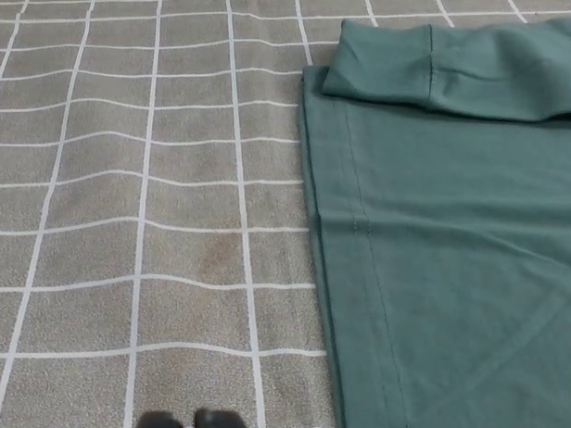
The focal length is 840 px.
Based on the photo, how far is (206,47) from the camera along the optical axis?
53.9 centimetres

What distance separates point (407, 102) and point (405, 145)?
0.045 metres

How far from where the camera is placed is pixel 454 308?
34.8cm

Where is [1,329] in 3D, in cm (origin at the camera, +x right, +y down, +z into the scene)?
(-11.4, 4.6, 32.4)

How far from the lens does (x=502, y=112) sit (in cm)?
47.1

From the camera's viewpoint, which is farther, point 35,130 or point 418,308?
point 35,130

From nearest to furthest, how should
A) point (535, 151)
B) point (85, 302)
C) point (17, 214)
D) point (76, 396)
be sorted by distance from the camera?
point (76, 396)
point (85, 302)
point (17, 214)
point (535, 151)

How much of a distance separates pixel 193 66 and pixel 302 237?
0.182m

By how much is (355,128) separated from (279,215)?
0.087 meters

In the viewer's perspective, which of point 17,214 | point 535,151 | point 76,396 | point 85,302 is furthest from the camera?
point 535,151

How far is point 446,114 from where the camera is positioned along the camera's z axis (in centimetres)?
47.1

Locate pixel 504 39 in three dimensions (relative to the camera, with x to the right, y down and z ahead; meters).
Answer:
(0.127, -0.102, 0.525)

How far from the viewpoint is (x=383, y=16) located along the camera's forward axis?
586 mm

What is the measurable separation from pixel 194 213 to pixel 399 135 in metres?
0.124

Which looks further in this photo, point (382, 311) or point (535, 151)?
point (535, 151)

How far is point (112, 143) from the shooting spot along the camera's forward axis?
0.436m

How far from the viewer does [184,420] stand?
275 millimetres

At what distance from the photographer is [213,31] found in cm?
56.1

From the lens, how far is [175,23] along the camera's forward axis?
0.571m

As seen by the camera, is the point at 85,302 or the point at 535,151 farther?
the point at 535,151

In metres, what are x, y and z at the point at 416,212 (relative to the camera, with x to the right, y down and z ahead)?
(0.060, 0.000, 0.398)

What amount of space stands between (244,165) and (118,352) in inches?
5.66

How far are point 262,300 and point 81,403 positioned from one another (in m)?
0.089
